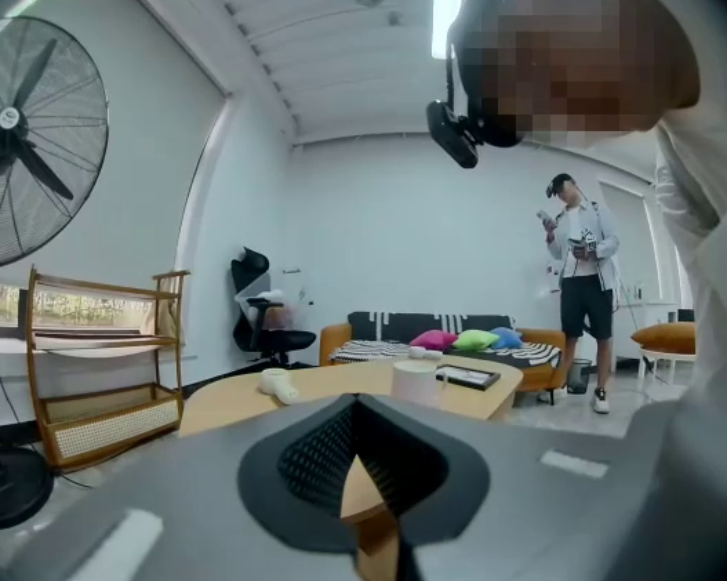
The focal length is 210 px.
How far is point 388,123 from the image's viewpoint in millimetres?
2043

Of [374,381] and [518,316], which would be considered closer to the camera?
[374,381]

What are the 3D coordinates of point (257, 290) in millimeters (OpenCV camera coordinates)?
(-885, -2, 1615)

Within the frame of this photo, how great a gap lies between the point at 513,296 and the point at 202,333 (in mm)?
2655

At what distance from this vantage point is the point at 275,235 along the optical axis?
80.94 inches

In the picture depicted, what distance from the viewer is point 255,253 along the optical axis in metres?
1.675

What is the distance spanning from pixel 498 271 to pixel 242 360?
8.242 feet

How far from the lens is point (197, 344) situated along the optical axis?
1144 millimetres

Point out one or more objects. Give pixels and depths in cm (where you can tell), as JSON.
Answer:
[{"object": "person", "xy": [584, 286]}, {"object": "standing fan", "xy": [2, 146]}, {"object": "mug", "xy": [417, 381], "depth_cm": 35.4}]

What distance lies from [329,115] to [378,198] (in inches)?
48.52

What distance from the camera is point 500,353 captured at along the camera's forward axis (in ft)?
4.146

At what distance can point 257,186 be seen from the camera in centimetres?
171.3

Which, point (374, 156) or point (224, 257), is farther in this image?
point (374, 156)

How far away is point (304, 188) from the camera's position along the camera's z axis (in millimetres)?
2255

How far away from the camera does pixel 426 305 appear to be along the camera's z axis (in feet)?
6.302

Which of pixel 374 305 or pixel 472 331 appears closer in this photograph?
pixel 472 331

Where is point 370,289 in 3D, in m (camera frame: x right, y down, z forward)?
(0.067, -0.013, 2.012)

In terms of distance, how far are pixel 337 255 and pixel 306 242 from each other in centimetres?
38.4
